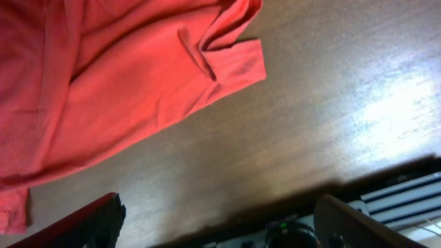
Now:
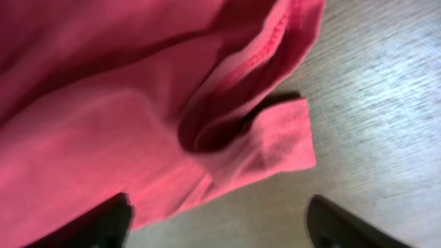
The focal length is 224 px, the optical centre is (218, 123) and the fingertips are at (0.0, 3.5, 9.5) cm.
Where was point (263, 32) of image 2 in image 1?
out of view
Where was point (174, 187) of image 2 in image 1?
[190, 95]
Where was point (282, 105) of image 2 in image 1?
[248, 42]
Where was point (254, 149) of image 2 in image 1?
[235, 63]
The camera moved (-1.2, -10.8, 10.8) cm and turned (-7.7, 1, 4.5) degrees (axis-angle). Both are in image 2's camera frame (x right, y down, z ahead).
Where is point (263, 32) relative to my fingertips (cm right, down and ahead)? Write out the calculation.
In image 1: out of view, so can't triangulate
Depth: about 8.1 cm
Right of the camera = (x - centre x) * depth / focal length = (263 - 218) * 8.1 / 224 = 1.6 cm
Down from the camera = (y - centre y) * depth / focal length = (32 - 123) * 8.1 / 224 = -3.3 cm
Offset = (right, down, depth) - fingertips = (1.6, -3.3, 8.1) - (0.0, 3.5, 9.5) = (1.6, -6.8, -1.4) cm
Would the fingertips close on that exact spot? no
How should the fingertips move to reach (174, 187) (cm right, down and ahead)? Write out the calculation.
In image 1: (190, 95)
Lens distortion: small
Without the rotation = (190, 95) rotated by (7.7, -1, -4.5) degrees = (182, 66)
Parallax in y = 66 - 187 = -121 px
Pixels from centre = 66 - 123 = -57 px
Depth = (focal length * move down - pixels from centre * move ahead) / parallax = (224 * (-10.8) - (-57) * 10.8) / (-121) = (-2419.2 - (-615.6)) / (-121) = -1803.6 / (-121) = 14.9 cm
Right of the camera = (x - centre x) * depth / focal length = (174 - 218) * 14.9 / 224 = -2.9 cm
Down from the camera = (y - centre y) * depth / focal length = (187 - 123) * 14.9 / 224 = 4.3 cm
Offset = (right, down, depth) - fingertips = (-2.9, 4.3, 14.9) - (0.0, 3.5, 9.5) = (-2.9, 0.8, 5.4) cm
Would the fingertips close on that exact spot? no
